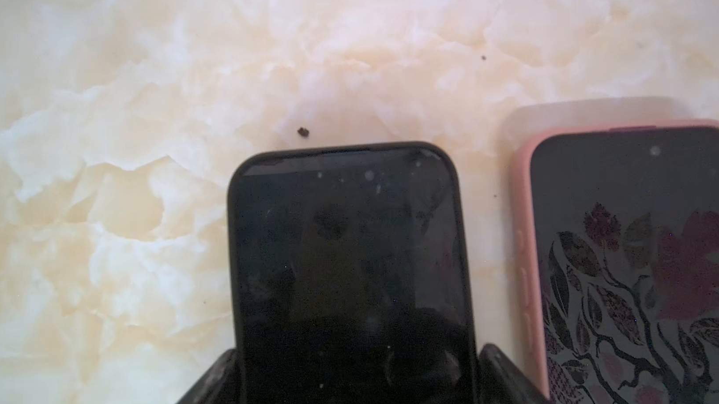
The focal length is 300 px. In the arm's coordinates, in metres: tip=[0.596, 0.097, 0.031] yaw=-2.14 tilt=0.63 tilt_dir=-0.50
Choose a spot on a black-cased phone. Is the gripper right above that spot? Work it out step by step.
Black-cased phone: at (348, 263)
Going straight down, the gripper lands at: (357, 362)
Error right in the image ≈ -0.003 m
Error up in the image ≈ 0.029 m
Image right, in the arm's axes = (cos(yaw), sin(yaw)) = (cos(-2.14), sin(-2.14)) = (-0.539, -0.842)
Image up, in the arm's axes = (-sin(yaw), cos(yaw)) = (0.842, -0.539)
Move = error right × image right + error up × image up = -0.003 × (-0.539, -0.842) + 0.029 × (0.842, -0.539) = (0.026, -0.013) m
Target = tip + move = (0.596, 0.097) + (0.026, -0.013) = (0.622, 0.084) m
Distance to move = √(0.026² + (-0.013)²) = 0.029 m
Lined up (within 0.02 m)? 0.029 ≥ 0.02, so no
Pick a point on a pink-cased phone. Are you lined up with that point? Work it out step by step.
Pink-cased phone: at (651, 286)
Going straight down, the gripper lands at: (357, 362)
Error right in the image ≈ 0.094 m
Error up in the image ≈ 0.021 m
Image right, in the arm's axes = (cos(yaw), sin(yaw)) = (cos(-2.14), sin(-2.14)) = (-0.539, -0.842)
Image up, in the arm's axes = (-sin(yaw), cos(yaw)) = (0.842, -0.539)
Move = error right × image right + error up × image up = 0.094 × (-0.539, -0.842) + 0.021 × (0.842, -0.539) = (-0.033, -0.090) m
Target = tip + move = (0.596, 0.097) + (-0.033, -0.090) = (0.563, 0.007) m
Distance to move = √((-0.033)² + (-0.090)²) = 0.096 m
Lined up (within 0.02 m)? 0.096 ≥ 0.02, so no
